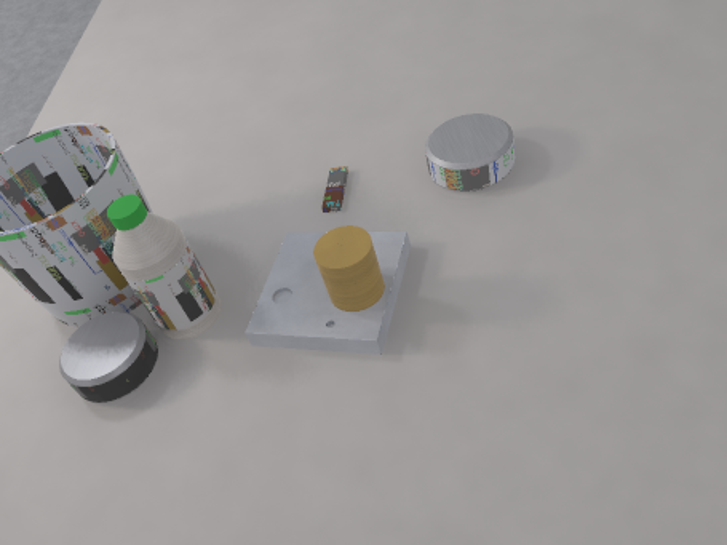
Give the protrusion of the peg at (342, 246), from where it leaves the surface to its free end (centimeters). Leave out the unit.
5

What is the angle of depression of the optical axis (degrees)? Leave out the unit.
45

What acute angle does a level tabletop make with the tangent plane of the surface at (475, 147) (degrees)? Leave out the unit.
0

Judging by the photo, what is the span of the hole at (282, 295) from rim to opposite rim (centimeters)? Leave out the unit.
2

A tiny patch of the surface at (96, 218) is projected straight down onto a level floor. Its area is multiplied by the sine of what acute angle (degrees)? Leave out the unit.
1

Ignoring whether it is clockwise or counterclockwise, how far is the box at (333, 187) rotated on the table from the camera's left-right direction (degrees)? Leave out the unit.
84

